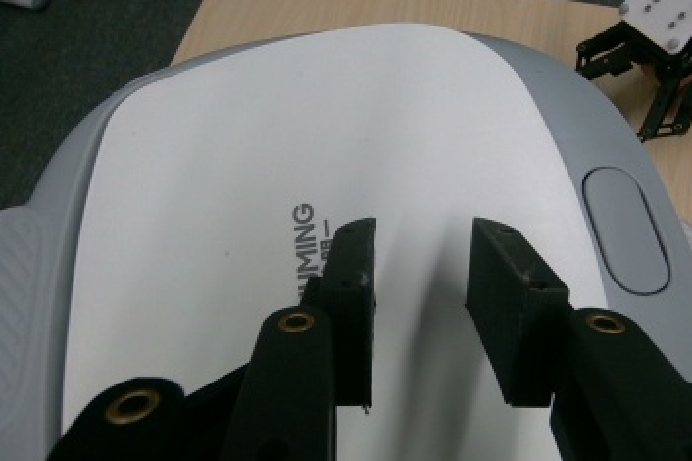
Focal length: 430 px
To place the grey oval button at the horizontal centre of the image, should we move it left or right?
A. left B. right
A
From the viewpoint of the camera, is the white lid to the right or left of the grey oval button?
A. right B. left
B
